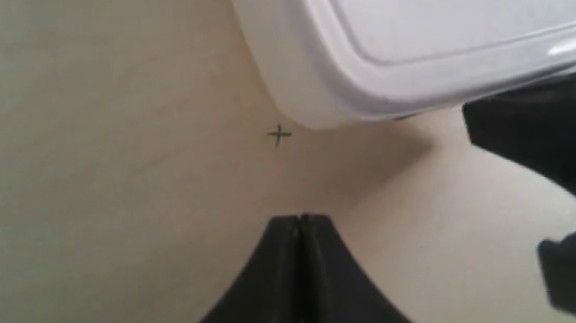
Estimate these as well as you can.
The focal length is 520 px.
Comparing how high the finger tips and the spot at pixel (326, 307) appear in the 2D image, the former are higher.
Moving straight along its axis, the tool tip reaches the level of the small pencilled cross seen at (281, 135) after 10.1 cm.
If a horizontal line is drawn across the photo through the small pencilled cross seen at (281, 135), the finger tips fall below it.
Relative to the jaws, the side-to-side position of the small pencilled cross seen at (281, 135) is 0.7 cm to the left.
